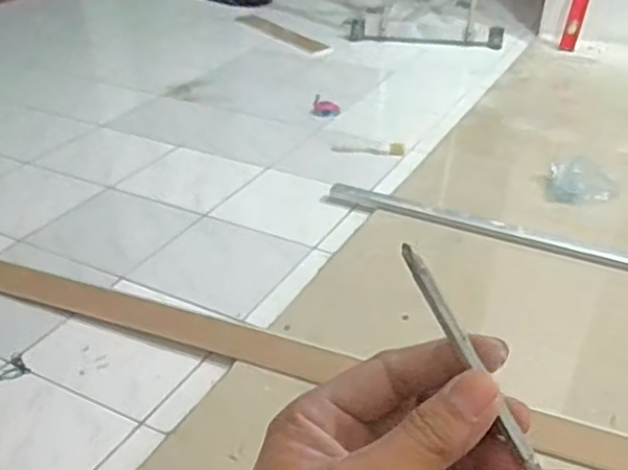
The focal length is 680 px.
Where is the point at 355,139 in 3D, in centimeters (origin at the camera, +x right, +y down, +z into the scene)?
(11.8, -27.1, 195.8)

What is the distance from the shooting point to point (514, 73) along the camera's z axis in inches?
100.01

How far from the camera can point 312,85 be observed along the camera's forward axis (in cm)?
256.4

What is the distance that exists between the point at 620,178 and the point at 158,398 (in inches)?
64.96

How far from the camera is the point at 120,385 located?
116.1 centimetres

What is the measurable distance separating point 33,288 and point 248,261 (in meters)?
0.464

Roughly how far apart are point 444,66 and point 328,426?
8.236 feet

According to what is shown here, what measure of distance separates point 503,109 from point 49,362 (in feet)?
5.495

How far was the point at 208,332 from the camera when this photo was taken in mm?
1273

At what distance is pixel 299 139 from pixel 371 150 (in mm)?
215

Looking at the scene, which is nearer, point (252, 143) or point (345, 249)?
point (345, 249)

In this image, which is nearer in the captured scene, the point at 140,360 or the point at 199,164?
the point at 140,360

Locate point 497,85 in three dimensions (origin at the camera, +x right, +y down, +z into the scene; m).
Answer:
(0.643, -0.522, 2.433)

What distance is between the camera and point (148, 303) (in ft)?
4.514

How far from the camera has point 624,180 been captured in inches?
84.10

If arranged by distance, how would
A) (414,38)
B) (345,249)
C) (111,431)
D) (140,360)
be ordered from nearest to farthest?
(111,431) < (140,360) < (345,249) < (414,38)

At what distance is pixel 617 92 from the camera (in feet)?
8.388

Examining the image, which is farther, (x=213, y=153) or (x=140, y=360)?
(x=213, y=153)

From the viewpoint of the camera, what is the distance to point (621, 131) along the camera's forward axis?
230.8cm

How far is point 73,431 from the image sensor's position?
1.067 meters

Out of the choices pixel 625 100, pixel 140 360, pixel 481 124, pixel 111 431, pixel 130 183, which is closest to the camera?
pixel 111 431

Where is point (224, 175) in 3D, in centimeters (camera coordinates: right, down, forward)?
(-24.3, -15.9, 184.5)

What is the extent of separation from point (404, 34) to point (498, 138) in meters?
0.810
